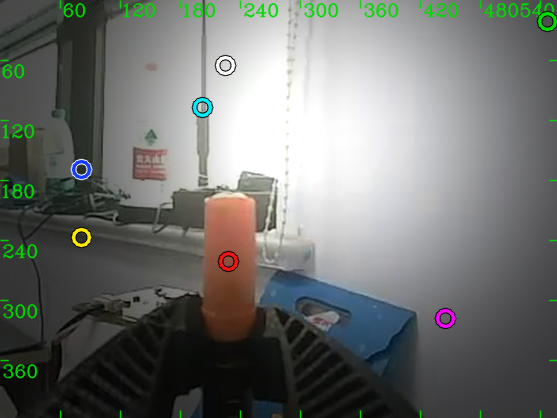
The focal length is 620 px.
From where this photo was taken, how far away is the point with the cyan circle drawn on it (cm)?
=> 101.3
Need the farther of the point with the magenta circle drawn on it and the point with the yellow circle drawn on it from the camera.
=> point with the yellow circle drawn on it
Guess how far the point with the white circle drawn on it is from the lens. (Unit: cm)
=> 102.2
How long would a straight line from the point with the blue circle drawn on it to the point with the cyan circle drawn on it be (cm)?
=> 52.0
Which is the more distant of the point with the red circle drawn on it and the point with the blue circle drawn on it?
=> point with the blue circle drawn on it
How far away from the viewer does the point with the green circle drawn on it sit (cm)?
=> 49.6
